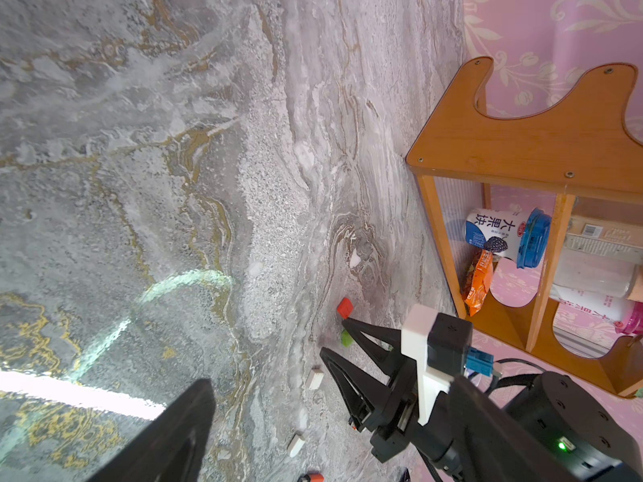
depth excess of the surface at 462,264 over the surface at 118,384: 38.8 centimetres
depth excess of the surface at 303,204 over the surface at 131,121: 9.1 centimetres
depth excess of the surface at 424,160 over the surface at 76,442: 14.3 centimetres
